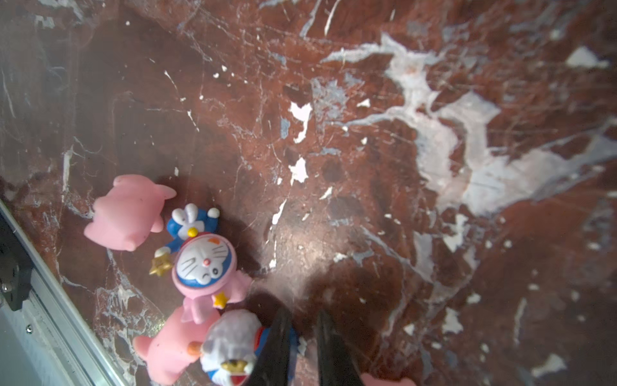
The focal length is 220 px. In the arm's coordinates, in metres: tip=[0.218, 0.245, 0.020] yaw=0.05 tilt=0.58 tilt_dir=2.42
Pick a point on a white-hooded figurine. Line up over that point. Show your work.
White-hooded figurine: at (230, 337)
Spot straight below the gripper: (308, 304)
Gap right in the image ≈ -0.030 m
Gap up in the image ≈ -0.010 m
Image right, in the arm's axes = (cos(yaw), sin(yaw)) = (cos(0.05), sin(0.05)) = (0.999, 0.050)
Image up, in the arm's axes = (-sin(yaw), cos(yaw)) = (-0.050, 0.999)
Move = gap right × image right + gap up × image up = -0.030 × (0.999, 0.050) + (-0.010) × (-0.050, 0.999) = (-0.029, -0.011) m
Goal = tip + move = (0.218, 0.245) + (-0.029, -0.011) = (0.189, 0.234) m
Distance to move = √((-0.029)² + (-0.011)²) = 0.031 m
Lined up before the move (within 0.02 m)? 0.031 ≥ 0.02, so no
